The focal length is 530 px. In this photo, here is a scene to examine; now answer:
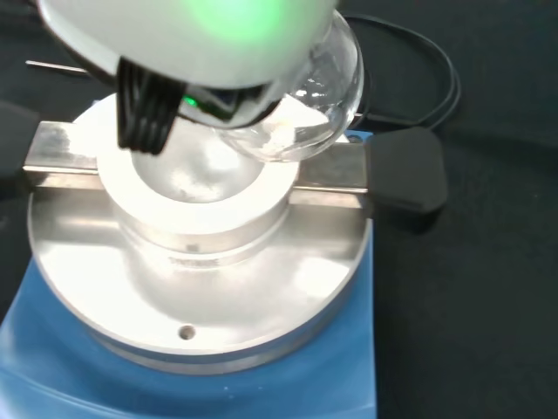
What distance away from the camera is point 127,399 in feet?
0.689

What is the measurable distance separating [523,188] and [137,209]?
0.272 meters

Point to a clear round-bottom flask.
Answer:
(302, 109)

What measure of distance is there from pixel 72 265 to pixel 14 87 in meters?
0.230

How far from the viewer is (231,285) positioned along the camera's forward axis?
0.208m

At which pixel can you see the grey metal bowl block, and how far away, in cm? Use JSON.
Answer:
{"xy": [197, 204], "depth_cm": 19.6}

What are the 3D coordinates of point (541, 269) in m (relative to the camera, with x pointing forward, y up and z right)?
(0.327, -0.036, 0.158)

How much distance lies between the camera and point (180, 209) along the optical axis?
0.195m

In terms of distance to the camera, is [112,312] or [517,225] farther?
[517,225]

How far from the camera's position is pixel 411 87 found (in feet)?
1.332

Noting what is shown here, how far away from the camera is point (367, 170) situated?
0.695ft

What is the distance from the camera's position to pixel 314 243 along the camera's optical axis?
0.221 m

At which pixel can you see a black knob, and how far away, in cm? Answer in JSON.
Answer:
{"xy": [406, 175], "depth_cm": 21.0}

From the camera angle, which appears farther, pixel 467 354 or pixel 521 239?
pixel 521 239

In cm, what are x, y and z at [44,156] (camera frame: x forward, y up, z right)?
(20.7, 2.1, -9.1)

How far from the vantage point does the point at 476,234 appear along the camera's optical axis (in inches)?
13.26

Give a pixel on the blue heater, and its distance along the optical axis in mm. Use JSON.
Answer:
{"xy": [52, 367], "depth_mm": 213}

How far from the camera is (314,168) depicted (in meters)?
0.211

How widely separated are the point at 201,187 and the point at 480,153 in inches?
9.36

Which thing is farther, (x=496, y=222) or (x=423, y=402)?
(x=496, y=222)

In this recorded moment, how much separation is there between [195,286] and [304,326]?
45 mm
